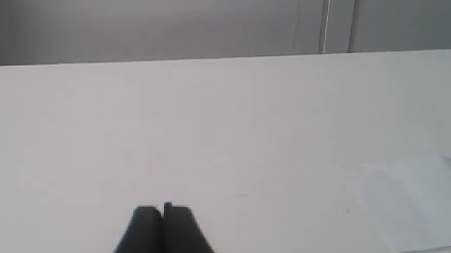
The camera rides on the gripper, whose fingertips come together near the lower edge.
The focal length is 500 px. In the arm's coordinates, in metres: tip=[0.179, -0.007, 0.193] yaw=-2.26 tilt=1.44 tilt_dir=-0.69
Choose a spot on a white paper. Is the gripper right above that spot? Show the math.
White paper: pixel (425, 202)
Where the gripper would land: below the picture
Offset right in the picture ≈ 0.230 m
Offset up in the picture ≈ 0.257 m
Picture right, in the arm's axes = (cos(yaw), sin(yaw)) = (cos(-2.26), sin(-2.26)) = (-0.636, -0.772)
Picture up, in the arm's axes = (-sin(yaw), cos(yaw)) = (0.772, -0.636)
Move = offset right × picture right + offset up × picture up = 0.230 × (-0.636, -0.772) + 0.257 × (0.772, -0.636) = (0.052, -0.341) m
Target = tip + move = (0.179, -0.007) + (0.052, -0.341) = (0.231, -0.348) m
Distance to move = √(0.052² + (-0.341)²) = 0.345 m
Lined up (within 0.02 m)? 0.345 ≥ 0.02, so no
